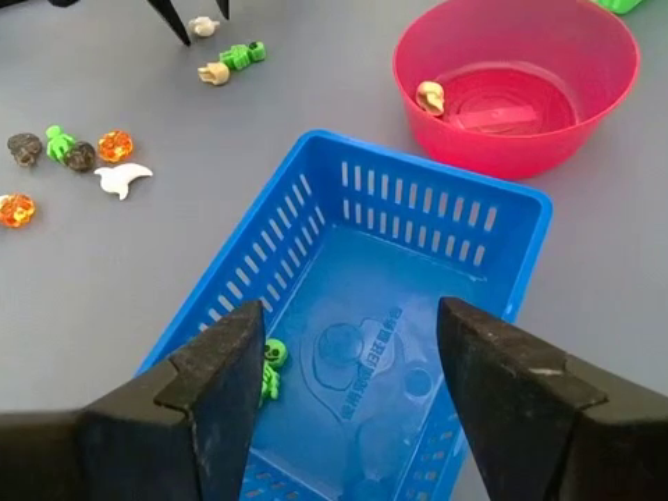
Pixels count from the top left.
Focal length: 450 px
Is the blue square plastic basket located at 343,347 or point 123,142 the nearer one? It looks like the blue square plastic basket located at 343,347 is nearer.
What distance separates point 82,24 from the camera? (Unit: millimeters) Approximately 411 millimeters.
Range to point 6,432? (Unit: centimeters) 3.3 centimeters, roughly.
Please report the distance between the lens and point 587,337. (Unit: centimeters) 20.7 centimeters from the camera.
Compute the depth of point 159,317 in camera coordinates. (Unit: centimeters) Around 24.0 centimeters.
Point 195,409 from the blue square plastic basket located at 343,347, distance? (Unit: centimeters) Around 16.1 centimeters.
